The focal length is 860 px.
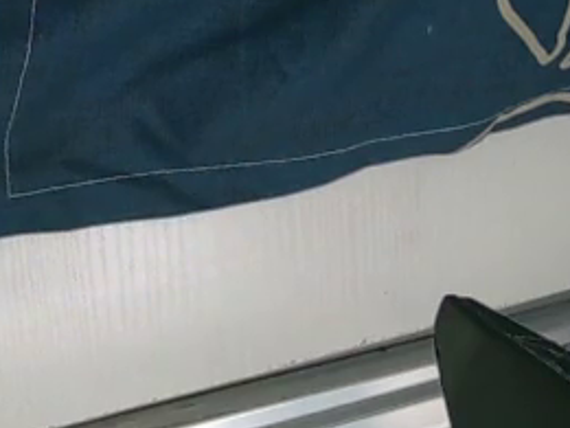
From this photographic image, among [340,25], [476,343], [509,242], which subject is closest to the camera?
[476,343]

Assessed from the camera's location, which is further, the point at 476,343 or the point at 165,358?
the point at 165,358

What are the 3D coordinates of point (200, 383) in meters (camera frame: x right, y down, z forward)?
(-0.035, 0.068, 0.353)

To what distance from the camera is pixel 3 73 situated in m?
0.27

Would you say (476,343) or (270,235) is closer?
(476,343)

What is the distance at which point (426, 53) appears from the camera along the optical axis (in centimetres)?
32.9

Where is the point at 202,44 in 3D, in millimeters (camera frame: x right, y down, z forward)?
(-28, -57, 292)

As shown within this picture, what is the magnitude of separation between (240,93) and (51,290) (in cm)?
9.8

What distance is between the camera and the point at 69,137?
0.29 meters

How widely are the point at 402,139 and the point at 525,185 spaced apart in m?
0.08

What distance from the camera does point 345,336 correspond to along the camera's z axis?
15.06 inches

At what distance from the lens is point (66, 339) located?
0.32 m

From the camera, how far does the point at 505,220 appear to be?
40.9 centimetres

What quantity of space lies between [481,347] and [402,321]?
264mm

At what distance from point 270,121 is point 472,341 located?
18.5 centimetres

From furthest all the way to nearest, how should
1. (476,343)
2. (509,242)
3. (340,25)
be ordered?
1. (509,242)
2. (340,25)
3. (476,343)

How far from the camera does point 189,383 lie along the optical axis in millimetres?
350

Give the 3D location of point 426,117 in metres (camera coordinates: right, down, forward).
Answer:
(0.055, -0.039, 0.352)

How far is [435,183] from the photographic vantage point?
1.255 feet

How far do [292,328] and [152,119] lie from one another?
0.381 feet

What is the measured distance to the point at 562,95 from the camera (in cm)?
39.1

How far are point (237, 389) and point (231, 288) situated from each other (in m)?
0.05

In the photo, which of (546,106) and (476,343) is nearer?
(476,343)
